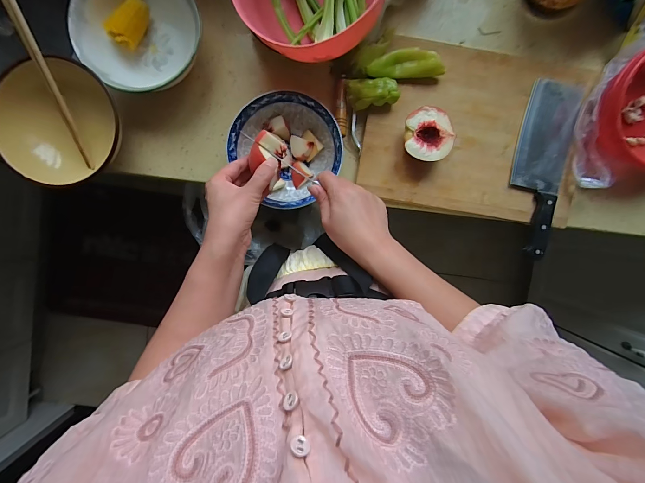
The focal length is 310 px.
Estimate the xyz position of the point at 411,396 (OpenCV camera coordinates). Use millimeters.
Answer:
(50, 88, 174)

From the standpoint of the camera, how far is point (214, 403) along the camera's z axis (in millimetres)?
189

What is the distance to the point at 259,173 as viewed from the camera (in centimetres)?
35.6

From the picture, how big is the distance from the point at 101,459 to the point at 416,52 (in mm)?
549

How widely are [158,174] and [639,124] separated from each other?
0.756 meters

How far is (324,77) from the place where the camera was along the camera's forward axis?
491 mm

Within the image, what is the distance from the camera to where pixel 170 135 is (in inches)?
20.04

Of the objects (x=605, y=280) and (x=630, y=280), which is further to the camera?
(x=605, y=280)

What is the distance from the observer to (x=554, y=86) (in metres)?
0.463

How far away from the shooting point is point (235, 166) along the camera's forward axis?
1.296ft

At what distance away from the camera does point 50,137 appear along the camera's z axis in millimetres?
449

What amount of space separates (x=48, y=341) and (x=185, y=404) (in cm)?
152.4

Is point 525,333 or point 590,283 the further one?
point 590,283

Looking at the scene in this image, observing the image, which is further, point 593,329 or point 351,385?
point 593,329

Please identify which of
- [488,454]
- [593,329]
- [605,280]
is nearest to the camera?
[488,454]

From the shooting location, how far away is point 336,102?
0.485 meters

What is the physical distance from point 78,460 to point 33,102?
49.3cm

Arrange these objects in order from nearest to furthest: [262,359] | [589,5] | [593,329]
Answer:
1. [262,359]
2. [589,5]
3. [593,329]

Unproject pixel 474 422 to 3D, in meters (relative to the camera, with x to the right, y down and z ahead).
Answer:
(0.075, 0.090, 0.152)

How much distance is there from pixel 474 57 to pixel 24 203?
4.404ft

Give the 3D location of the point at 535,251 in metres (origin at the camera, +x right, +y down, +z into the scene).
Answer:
(0.336, 0.016, 0.482)

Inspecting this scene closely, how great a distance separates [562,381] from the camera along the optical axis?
0.205m

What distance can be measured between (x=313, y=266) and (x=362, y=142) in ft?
0.736
